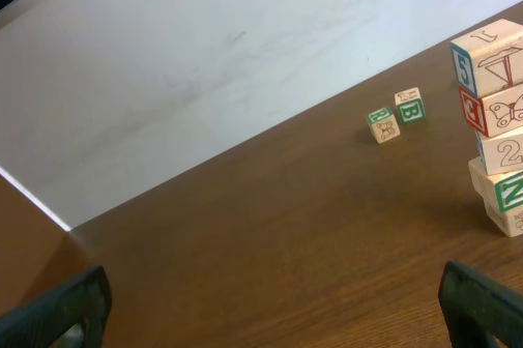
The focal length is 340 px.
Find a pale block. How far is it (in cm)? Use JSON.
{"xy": [491, 52], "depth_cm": 18.2}
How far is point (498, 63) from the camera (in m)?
0.185
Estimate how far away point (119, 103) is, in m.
0.591
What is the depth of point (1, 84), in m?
0.566
